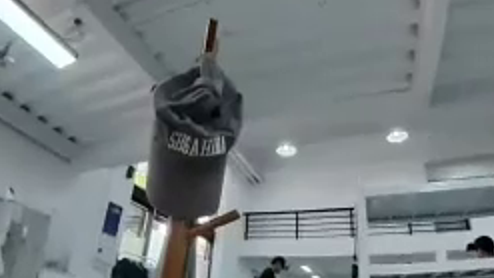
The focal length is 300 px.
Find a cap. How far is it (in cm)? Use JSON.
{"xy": [199, 105], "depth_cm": 40.6}
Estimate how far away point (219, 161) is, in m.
0.441
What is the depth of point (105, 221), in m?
4.039
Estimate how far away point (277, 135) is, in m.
2.702
